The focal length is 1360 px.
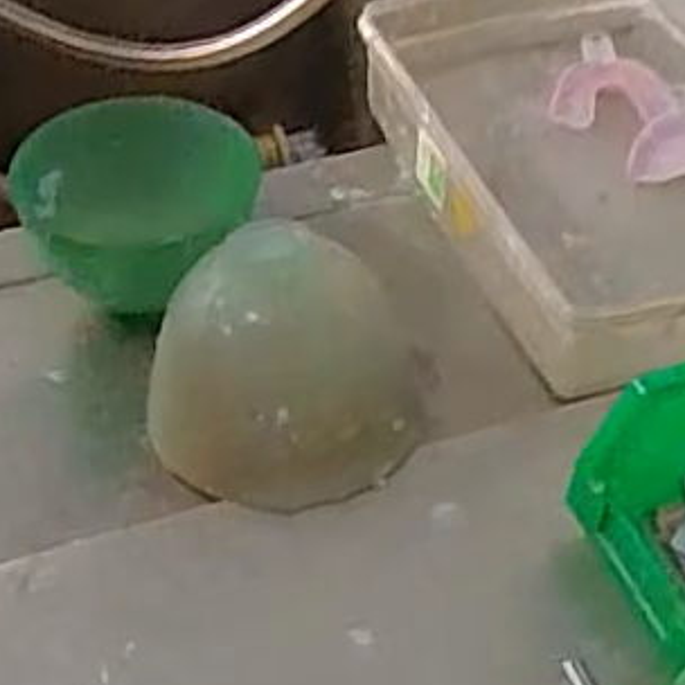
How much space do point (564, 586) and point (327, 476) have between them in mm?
109

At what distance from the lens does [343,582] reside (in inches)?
21.78

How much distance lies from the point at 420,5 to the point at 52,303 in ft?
0.886

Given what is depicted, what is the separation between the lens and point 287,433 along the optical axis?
0.574m

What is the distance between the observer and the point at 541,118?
73.6 cm

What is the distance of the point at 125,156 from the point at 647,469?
303 mm

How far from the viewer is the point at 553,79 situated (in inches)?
29.87

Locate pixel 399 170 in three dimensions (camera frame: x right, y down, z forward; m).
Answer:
(0.032, -0.098, 0.771)

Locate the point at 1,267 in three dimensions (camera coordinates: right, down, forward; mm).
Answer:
(-178, -39, 701)

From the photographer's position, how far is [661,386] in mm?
519

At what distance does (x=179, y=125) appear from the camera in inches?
26.51

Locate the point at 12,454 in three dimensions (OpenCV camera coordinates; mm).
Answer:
(-155, 52, 628)

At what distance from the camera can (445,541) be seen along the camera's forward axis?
56.6cm

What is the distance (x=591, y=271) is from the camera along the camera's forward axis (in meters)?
0.664

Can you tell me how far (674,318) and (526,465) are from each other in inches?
3.87

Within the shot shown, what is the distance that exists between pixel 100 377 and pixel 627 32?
0.382m

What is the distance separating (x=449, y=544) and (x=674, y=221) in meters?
0.236

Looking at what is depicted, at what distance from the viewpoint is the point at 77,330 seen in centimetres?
67.5
